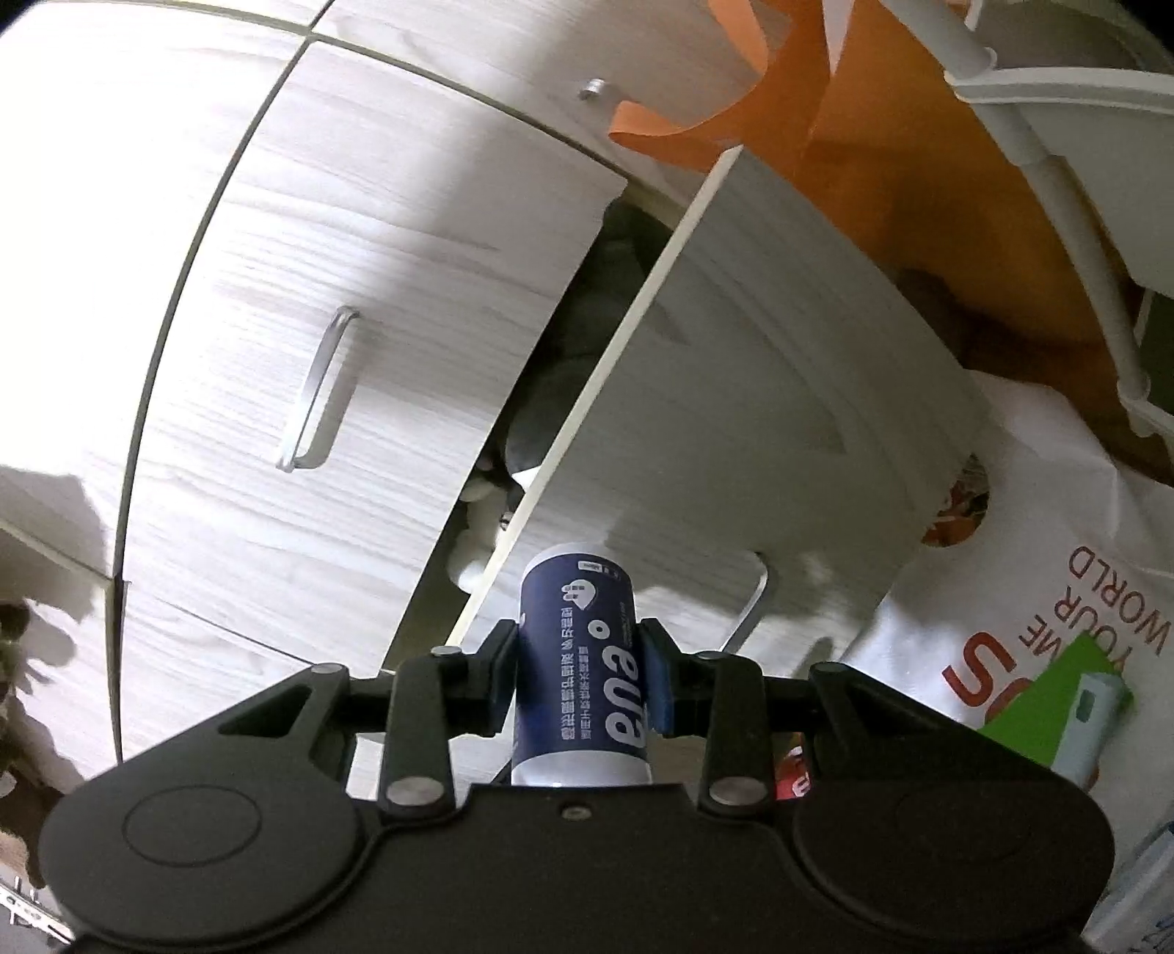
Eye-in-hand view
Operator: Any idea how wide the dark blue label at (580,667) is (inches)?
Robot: Around 1.1 inches
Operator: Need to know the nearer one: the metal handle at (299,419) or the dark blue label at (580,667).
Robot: The dark blue label
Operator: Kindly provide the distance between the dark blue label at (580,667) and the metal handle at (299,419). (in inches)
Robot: Around 9.9 inches
